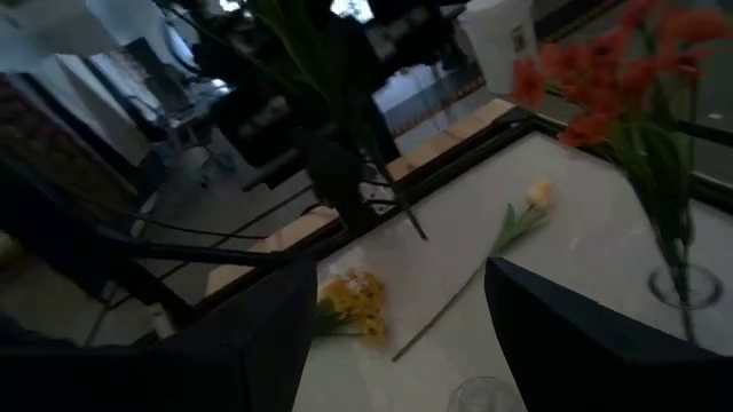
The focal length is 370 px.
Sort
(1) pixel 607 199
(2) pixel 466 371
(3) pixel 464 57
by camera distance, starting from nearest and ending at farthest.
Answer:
(2) pixel 466 371, (1) pixel 607 199, (3) pixel 464 57

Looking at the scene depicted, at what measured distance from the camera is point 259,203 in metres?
2.99

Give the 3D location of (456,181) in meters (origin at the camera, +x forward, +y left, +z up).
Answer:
(0.681, -0.159, 0.045)

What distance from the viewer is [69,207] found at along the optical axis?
1.708ft

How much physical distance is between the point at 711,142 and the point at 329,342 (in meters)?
1.83

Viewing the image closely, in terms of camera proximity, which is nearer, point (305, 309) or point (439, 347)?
point (305, 309)

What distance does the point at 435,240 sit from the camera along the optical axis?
1.932ft

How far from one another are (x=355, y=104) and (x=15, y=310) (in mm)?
4707

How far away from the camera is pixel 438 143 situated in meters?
0.80

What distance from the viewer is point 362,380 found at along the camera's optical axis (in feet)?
1.50

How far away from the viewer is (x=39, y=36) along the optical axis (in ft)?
12.22

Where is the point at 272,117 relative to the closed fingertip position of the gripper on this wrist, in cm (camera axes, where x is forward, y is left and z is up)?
(17.5, 8.5, 8.6)

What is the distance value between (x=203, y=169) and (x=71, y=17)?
2026mm

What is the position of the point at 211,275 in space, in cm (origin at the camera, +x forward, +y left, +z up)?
(79.9, 34.1, -14.9)

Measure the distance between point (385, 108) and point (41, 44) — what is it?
3621 millimetres

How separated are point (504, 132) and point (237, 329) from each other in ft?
2.37

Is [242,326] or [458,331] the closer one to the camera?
[242,326]

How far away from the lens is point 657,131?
245 millimetres

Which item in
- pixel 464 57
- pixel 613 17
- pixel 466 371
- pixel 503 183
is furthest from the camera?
pixel 464 57

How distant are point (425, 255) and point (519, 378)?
48.9cm

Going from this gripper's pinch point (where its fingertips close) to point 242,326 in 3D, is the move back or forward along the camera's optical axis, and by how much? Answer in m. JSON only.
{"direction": "back", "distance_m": 0.045}

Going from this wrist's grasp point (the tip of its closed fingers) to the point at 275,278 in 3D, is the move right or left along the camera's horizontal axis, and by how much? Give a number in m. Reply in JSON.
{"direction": "left", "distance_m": 0.033}

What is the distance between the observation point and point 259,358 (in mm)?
64

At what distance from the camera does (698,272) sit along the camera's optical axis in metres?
0.28

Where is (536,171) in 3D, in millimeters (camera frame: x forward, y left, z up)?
(605, -272, 57)

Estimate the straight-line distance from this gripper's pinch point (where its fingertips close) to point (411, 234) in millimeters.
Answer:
524

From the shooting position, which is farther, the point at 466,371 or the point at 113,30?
the point at 113,30
